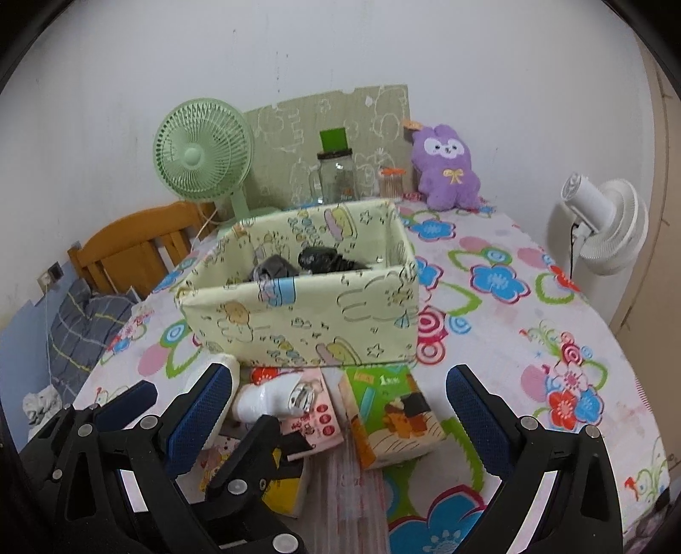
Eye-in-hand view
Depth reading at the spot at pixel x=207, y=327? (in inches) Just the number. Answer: 7.9
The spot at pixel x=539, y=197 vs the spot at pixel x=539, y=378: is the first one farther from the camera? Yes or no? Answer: yes
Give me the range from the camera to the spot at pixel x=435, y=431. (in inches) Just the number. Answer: 5.7
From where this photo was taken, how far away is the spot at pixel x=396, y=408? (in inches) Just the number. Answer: 6.1
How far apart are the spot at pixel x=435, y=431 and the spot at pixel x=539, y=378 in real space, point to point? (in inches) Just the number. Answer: 4.6
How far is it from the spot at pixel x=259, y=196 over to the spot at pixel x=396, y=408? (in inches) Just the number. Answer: 25.6
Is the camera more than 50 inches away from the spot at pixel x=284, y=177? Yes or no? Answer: no
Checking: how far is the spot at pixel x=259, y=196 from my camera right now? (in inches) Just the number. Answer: 25.7
